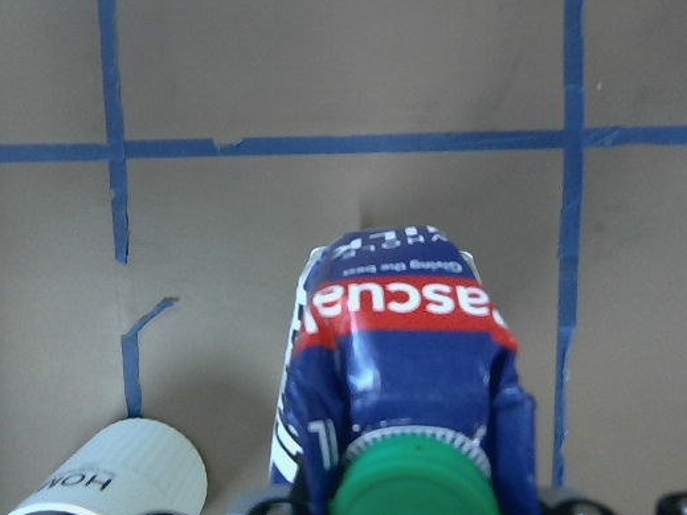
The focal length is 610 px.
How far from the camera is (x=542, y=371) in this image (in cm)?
33.9

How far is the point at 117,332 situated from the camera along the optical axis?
0.354m

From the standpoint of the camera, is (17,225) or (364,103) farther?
(17,225)

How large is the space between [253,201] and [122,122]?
8.4 centimetres

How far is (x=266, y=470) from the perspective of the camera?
0.362 metres

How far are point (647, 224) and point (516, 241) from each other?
0.068m

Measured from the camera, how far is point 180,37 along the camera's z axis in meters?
0.320

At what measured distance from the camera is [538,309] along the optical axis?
1.093ft

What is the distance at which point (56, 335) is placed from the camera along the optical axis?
1.172 feet

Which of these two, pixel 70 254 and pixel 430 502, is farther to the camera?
pixel 70 254

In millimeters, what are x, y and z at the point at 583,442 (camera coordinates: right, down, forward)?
(133, 103, 345)

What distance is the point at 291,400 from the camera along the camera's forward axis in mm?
133

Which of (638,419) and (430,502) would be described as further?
(638,419)

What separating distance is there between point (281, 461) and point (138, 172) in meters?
0.213

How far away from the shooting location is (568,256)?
0.327 m

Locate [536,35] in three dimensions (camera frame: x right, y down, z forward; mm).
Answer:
(99, -113, 307)

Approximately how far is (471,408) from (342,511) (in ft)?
0.111

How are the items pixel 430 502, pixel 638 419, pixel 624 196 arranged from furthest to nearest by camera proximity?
pixel 638 419, pixel 624 196, pixel 430 502

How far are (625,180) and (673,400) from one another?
124mm

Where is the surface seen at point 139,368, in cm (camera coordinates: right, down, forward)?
(-11.8, 6.4, 35.7)

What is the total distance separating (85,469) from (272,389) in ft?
0.338

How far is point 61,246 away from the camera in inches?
13.66

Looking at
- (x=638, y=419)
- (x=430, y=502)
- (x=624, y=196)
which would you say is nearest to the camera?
(x=430, y=502)
